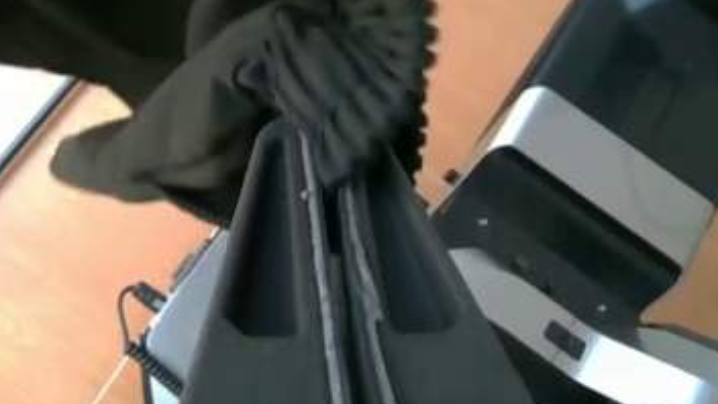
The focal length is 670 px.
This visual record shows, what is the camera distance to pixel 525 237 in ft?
1.50

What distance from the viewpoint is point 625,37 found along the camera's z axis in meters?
0.47

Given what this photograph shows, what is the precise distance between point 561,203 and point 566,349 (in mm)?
92

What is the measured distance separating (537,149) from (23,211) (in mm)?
972

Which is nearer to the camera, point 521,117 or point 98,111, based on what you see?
point 521,117

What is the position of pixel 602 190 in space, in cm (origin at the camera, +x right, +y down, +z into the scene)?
(15.4, -0.8, 45.1)

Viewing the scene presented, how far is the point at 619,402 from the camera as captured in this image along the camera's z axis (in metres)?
0.42

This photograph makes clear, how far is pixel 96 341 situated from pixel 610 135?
951mm

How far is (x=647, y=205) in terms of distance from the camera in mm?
457

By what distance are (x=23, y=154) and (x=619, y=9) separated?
3.327 feet

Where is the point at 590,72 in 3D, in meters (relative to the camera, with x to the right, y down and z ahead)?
(0.153, -0.087, 0.464)

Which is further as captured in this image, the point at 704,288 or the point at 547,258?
the point at 704,288

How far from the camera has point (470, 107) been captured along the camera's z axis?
1399 mm

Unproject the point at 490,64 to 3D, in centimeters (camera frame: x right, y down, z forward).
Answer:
(27.0, -29.0, 142.8)

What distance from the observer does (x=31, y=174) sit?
44.31 inches

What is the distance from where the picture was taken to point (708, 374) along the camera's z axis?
425 mm

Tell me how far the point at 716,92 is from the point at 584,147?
0.363 ft

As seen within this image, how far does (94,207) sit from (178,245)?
0.17 meters

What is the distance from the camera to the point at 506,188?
452 millimetres

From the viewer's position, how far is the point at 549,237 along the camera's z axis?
0.46 metres
